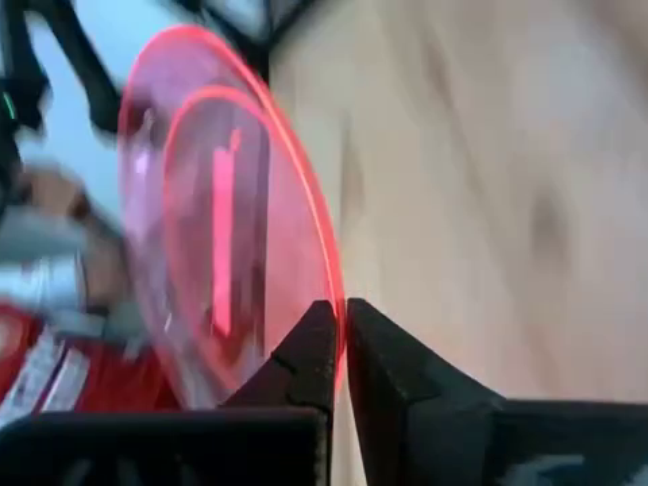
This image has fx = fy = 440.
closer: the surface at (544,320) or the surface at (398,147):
the surface at (544,320)
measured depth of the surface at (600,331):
205 mm
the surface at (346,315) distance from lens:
98 mm
